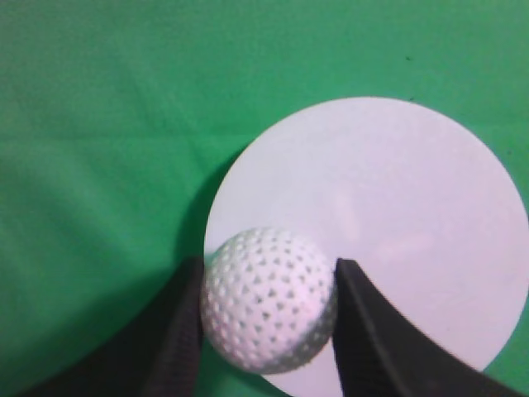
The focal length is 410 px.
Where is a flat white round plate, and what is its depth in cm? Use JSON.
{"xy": [388, 215], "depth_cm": 15.6}
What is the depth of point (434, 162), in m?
0.152
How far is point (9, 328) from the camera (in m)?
0.210
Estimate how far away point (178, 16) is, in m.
0.182
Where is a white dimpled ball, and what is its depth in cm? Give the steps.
Location: (269, 300)
Edges: (268, 227), (268, 374)
Size in pixels = 374 − 227 = 147 px
Real size ≈ 3.7 cm
Depth = focal length × real size ÷ size in pixels = 410 × 3.7 ÷ 147 = 10.3 cm
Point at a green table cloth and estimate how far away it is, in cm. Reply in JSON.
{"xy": [100, 149], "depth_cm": 19.5}
